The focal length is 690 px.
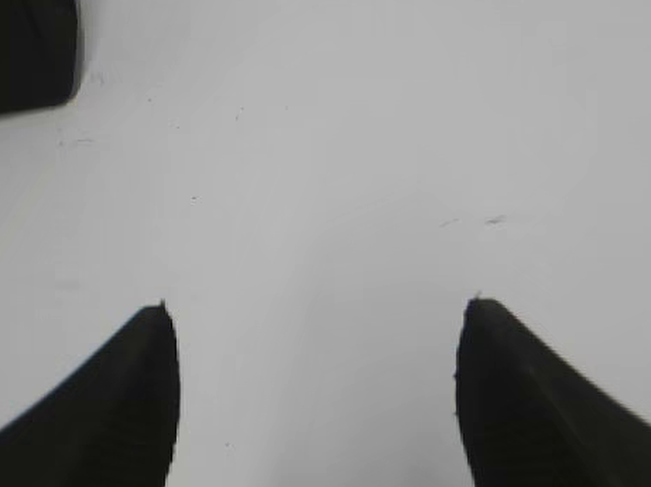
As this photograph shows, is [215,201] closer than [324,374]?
No

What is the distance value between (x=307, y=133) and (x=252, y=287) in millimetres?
114

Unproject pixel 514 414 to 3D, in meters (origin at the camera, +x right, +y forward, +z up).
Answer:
(0.026, 0.095, -0.023)

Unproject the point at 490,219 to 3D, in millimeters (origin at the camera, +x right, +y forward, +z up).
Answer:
(96, 404, 14)

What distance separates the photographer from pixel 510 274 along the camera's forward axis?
385 millimetres

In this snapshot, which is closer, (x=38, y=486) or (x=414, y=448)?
(x=38, y=486)

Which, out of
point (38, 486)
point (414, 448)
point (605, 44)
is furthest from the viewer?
point (605, 44)

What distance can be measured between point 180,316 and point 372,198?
0.130 m

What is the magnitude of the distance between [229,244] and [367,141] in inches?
4.42

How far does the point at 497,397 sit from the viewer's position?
0.333ft

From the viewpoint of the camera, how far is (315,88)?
0.455 m

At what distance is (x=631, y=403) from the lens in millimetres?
349

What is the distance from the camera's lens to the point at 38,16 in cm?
39.0

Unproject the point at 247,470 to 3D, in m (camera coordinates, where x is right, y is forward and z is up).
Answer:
(-0.035, 0.323, -0.104)

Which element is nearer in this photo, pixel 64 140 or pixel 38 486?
pixel 38 486

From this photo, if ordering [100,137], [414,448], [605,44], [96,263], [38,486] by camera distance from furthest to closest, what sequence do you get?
[605,44], [100,137], [96,263], [414,448], [38,486]

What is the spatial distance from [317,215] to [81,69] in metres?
0.192

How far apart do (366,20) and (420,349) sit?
25.5cm

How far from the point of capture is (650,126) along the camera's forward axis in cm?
45.1

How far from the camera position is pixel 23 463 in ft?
0.242

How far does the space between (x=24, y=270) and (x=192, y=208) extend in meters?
0.094

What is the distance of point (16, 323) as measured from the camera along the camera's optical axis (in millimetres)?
357

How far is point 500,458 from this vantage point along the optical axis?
102 mm
